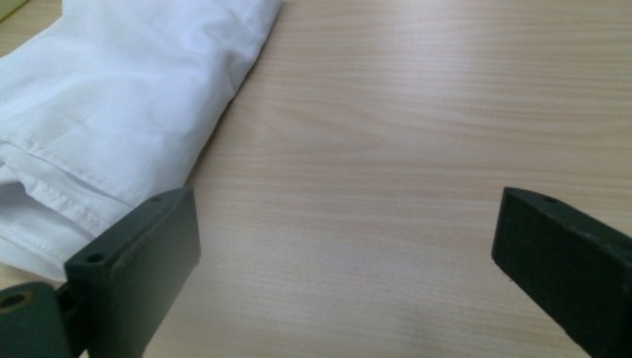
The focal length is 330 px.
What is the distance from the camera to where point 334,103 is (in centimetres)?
20.2

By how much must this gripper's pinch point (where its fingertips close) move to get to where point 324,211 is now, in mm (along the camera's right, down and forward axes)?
(-5, 9, 48)

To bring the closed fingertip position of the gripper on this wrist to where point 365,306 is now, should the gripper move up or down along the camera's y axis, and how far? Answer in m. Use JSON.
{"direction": "down", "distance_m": 0.047}

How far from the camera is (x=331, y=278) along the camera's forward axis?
0.465ft

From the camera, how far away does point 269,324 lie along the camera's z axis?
0.13 meters

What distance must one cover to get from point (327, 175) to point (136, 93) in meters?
0.11

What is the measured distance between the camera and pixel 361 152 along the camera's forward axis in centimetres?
18.0

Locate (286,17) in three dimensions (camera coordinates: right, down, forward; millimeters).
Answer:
(-23, -130, 260)

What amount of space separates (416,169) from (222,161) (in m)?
0.10

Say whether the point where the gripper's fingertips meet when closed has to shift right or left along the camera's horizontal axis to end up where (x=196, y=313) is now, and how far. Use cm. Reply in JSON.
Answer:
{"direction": "left", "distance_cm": 5.9}

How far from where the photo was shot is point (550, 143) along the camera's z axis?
17.9 centimetres

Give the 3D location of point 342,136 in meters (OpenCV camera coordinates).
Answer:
(0.015, -0.024, 0.187)

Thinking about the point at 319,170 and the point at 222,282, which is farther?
the point at 319,170

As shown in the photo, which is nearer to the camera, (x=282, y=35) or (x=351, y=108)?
(x=351, y=108)

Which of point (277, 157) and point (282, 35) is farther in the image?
point (282, 35)

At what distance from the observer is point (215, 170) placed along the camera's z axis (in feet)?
0.58

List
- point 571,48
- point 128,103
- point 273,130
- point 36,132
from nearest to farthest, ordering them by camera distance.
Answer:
point 36,132
point 128,103
point 273,130
point 571,48

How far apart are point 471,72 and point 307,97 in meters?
0.11

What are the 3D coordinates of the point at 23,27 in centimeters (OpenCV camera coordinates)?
(-24.2, -12.5, 26.7)

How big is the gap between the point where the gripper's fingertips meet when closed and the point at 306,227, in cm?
4.8

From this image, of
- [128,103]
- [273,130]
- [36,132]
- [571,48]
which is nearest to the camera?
[36,132]

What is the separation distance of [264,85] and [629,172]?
0.21 m

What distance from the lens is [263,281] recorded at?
14.2cm

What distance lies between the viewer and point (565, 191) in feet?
0.53

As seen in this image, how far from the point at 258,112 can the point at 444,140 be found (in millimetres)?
111

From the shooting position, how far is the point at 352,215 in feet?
0.52

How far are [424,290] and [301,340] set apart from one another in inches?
2.17
